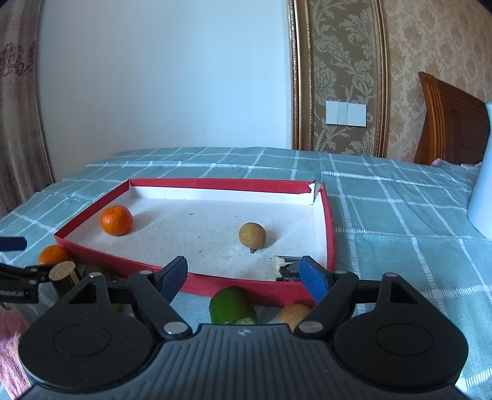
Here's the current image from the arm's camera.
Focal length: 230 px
Prompt: Is the x-value of the small yellow-brown fruit near [251, 234] larger than that of the small orange near [117, 220] in the image?
Response: yes

Prompt: Suppose a straight sweep across the picture passes the small yellow-brown fruit near [251, 234] and then the small orange near [117, 220]. Does it end on the right or left side?
Response: left

